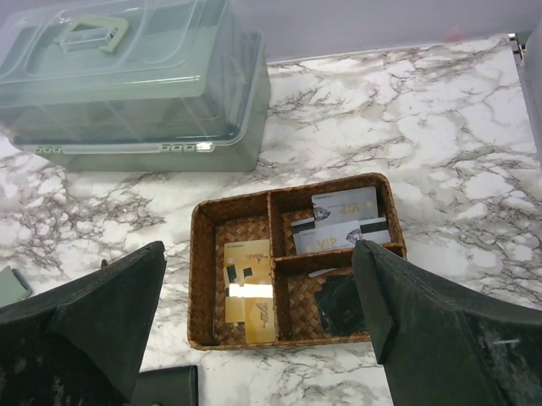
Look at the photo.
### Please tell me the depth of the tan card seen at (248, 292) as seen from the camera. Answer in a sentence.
Seen from the camera, the tan card seen at (248, 292) lies at a depth of 46.4cm.

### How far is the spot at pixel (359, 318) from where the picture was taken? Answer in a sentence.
From the viewpoint of this photo, the spot at pixel (359, 318) is 41.3cm away.

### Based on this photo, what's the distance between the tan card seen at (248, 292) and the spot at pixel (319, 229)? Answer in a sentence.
The Euclidean distance from the tan card seen at (248, 292) to the spot at pixel (319, 229) measures 13.3cm.

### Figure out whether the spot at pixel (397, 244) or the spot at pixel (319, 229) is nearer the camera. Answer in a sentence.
Comparing how far the spot at pixel (319, 229) and the spot at pixel (397, 244) are from the camera, the nearer is the spot at pixel (397, 244).

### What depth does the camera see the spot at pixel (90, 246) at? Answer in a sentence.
The spot at pixel (90, 246) has a depth from the camera of 57.3cm.

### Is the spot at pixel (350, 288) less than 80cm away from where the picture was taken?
Yes

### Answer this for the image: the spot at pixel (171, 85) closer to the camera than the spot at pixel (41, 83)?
Yes

